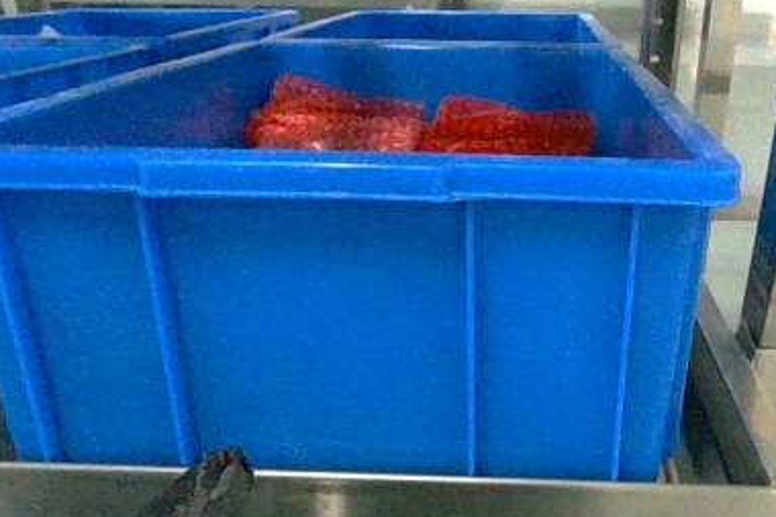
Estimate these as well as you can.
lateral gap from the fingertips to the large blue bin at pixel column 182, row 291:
14.8cm to the left
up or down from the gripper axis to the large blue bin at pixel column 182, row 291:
down
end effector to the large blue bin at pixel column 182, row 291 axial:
22.3cm
